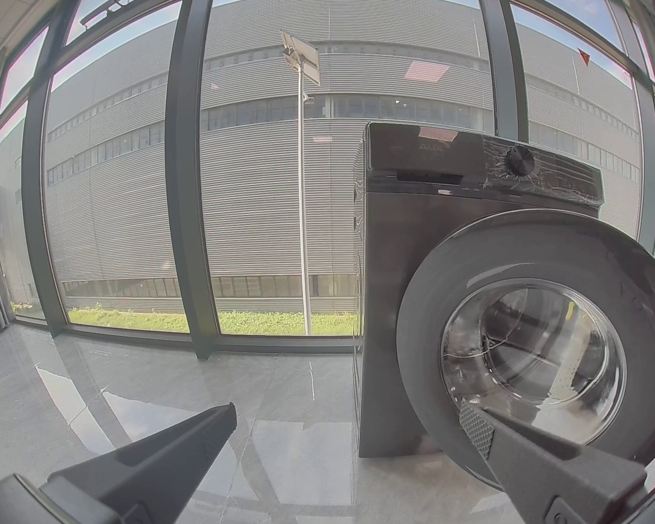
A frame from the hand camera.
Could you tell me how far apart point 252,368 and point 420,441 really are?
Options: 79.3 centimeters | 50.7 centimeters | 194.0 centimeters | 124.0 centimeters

79.3 centimeters

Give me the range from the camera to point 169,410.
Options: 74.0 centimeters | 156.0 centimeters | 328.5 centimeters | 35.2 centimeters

74.0 centimeters

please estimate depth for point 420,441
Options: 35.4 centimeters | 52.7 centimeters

52.7 centimeters

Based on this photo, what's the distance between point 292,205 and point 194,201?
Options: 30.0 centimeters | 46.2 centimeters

46.2 centimeters

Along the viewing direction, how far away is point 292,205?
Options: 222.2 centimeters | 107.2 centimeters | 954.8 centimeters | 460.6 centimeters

107.2 centimeters

